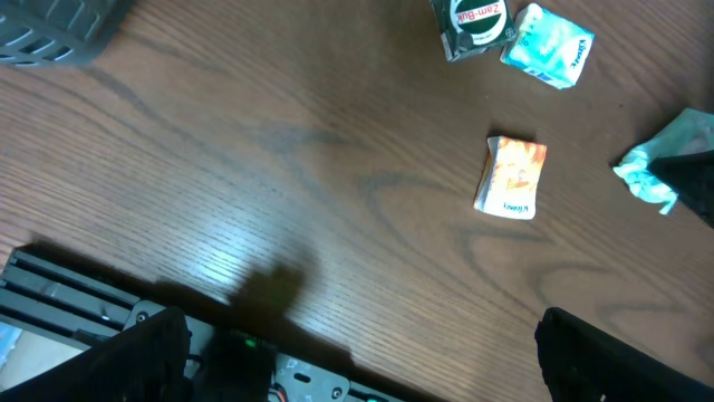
> How much reach is still needed along the approach axis to get level with the pale green soft packet located at x=685, y=139, in cm?
28.1 cm
> wrist cam says up or down from the gripper axis for the teal packet located at x=549, y=50?
up
> Work out how far left or right the pale green soft packet located at x=685, y=139 is from the claw. Give it in cm.
right 32.7 cm
> Guess how far the teal packet located at x=549, y=50 is from the lens. Give it in cm.
33.7 cm
> To grab the teal packet located at x=549, y=50, do I steer left or right?
right
